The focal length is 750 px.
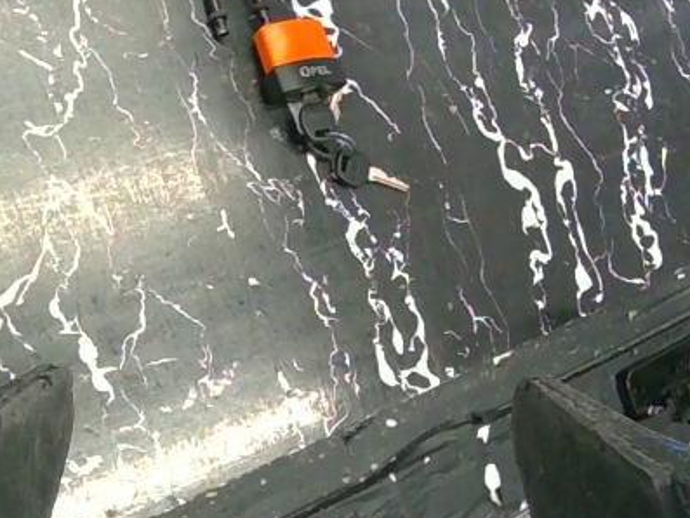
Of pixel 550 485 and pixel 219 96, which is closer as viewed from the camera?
pixel 550 485

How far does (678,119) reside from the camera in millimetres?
622

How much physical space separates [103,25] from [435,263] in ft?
0.784

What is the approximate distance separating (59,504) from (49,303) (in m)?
0.098

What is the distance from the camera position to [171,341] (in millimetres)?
388

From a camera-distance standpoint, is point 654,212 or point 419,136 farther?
point 654,212

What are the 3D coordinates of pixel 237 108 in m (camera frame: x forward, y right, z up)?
(0.427, -0.061, 0.085)

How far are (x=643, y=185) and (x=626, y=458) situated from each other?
53.2 centimetres

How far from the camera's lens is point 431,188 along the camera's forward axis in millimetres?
487

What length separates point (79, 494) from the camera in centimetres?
35.3

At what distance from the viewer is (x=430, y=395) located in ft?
1.524

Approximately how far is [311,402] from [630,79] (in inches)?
14.53

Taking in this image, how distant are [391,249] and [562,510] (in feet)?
1.136

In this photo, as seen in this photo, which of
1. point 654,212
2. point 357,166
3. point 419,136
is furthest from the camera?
point 654,212

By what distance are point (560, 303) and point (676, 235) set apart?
0.140m

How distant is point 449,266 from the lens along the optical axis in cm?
48.5

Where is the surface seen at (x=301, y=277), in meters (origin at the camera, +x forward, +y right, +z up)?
(0.431, -0.025, -0.011)

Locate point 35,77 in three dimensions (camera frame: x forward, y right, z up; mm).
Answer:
(373, -156, 91)

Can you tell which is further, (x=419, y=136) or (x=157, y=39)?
(x=419, y=136)

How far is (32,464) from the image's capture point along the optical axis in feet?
0.406

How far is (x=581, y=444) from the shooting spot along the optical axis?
115mm

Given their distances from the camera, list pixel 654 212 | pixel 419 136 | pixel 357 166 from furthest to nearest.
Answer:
pixel 654 212, pixel 419 136, pixel 357 166

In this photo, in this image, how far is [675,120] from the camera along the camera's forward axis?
2.028 feet
